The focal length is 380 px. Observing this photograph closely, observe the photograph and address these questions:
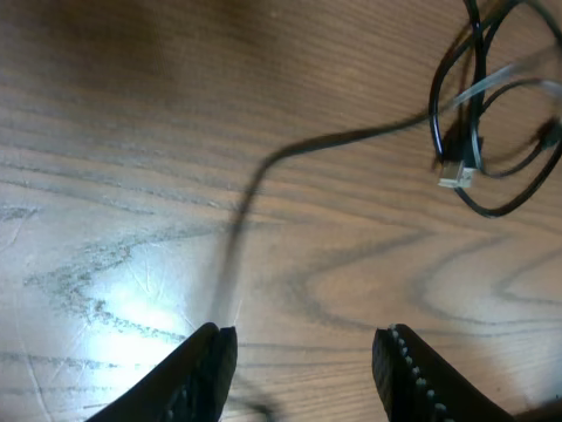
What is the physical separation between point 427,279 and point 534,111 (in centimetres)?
14.1

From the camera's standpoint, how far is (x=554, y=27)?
0.241 m

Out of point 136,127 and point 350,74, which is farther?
point 350,74

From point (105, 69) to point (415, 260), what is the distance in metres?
0.206

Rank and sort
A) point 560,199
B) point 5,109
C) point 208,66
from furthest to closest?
point 560,199
point 208,66
point 5,109

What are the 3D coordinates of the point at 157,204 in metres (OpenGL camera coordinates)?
(-0.055, 0.003, -0.174)

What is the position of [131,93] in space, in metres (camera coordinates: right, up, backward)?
(-0.060, 0.048, -0.157)

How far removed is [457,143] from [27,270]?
238mm

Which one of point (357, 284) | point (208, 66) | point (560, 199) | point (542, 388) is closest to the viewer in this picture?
point (208, 66)

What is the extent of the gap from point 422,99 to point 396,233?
8.2cm

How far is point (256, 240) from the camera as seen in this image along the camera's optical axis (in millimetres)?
199

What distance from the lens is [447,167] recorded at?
0.778 ft

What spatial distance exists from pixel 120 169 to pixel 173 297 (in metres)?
0.067

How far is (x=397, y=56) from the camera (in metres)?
0.201

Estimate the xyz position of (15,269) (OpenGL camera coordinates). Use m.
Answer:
(-0.107, -0.023, -0.159)

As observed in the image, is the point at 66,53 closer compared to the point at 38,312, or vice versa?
the point at 66,53

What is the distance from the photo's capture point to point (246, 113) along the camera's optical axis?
178 mm

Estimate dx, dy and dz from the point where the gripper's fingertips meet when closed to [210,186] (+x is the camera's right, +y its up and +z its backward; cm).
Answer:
(-3.8, 4.5, -8.6)

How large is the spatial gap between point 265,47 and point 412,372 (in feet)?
0.488

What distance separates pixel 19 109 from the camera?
0.145 m

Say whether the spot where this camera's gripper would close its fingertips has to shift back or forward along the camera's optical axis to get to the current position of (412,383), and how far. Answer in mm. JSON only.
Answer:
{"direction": "back", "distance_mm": 22}

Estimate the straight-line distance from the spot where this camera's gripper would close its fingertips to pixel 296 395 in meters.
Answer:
0.168

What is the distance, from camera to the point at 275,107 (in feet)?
0.599

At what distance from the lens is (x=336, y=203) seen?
21.2cm

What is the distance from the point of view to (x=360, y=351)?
0.252 m

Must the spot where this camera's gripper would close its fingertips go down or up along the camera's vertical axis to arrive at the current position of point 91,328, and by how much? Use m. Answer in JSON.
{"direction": "down", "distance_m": 0.020}

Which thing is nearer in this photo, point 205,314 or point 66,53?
point 66,53
